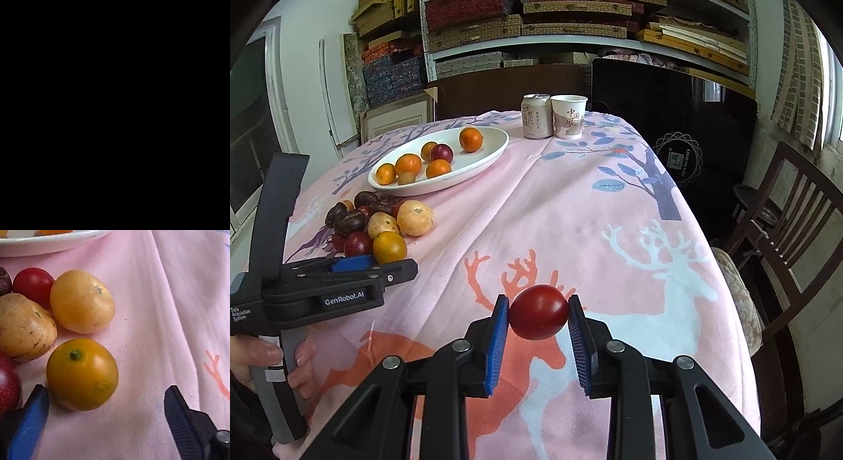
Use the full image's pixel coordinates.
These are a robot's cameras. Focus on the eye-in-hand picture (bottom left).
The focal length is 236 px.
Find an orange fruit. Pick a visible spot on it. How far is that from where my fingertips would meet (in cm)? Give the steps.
Where the fingertips would meet: pixel (106, 393), depth ≈ 13.1 cm
Orange fruit: pixel (82, 374), depth ≈ 10.7 cm
Forward = object depth − fingertip depth = 10.7 − 13.1 = -2.4 cm
Right of the fingertips ≈ -1.1 cm
Down from the fingertips ≈ -1.5 cm
Total distance = √(forward² + right² + down²) = √((-2.4)² + (-1.1)² + (-1.5)²) = 3.0 cm
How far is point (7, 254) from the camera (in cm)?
16.4
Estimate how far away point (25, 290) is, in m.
0.143
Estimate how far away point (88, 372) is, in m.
0.107
